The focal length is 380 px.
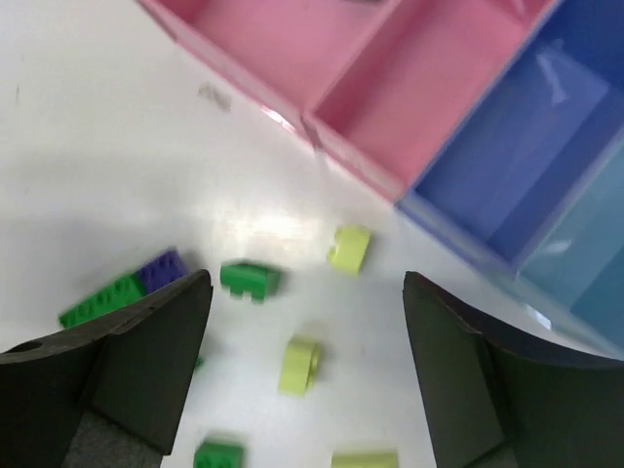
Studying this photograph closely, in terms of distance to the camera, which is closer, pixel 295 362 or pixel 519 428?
pixel 519 428

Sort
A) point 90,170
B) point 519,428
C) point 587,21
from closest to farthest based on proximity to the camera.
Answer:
point 519,428, point 587,21, point 90,170

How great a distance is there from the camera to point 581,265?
27.1cm

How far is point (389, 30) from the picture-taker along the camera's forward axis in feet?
0.79

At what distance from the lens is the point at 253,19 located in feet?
0.98

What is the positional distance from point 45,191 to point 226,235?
0.526 feet

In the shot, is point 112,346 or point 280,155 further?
point 280,155

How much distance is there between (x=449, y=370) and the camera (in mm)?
97

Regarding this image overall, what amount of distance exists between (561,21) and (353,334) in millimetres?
258

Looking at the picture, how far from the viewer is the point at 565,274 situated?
10.71 inches

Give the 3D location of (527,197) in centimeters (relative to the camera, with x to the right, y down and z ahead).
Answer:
(14.6, -2.4, 26.8)

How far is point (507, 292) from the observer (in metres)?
0.27

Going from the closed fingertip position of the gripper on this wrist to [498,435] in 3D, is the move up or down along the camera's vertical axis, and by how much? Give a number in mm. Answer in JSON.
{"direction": "down", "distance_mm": 19}

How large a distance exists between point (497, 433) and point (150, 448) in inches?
3.38

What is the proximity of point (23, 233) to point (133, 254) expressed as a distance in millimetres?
99

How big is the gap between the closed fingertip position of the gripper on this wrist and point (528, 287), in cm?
13.1

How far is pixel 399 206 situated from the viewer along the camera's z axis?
27.0 cm

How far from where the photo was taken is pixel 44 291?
0.31 m

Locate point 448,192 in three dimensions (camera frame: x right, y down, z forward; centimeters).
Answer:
(9.4, -2.8, 28.1)

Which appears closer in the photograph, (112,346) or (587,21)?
(112,346)

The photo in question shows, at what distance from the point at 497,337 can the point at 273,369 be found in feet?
0.78

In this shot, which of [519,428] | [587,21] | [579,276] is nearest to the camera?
[519,428]

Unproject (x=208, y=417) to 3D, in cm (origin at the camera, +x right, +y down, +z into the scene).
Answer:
(-8.8, 14.5, 29.6)

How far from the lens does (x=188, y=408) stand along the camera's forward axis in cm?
29.8

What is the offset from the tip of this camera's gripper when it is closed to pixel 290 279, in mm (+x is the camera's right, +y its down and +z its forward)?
(-18, 18, 144)

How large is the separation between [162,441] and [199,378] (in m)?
0.20

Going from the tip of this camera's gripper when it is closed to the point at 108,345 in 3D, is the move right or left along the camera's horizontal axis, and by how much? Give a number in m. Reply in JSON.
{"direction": "left", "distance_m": 0.039}
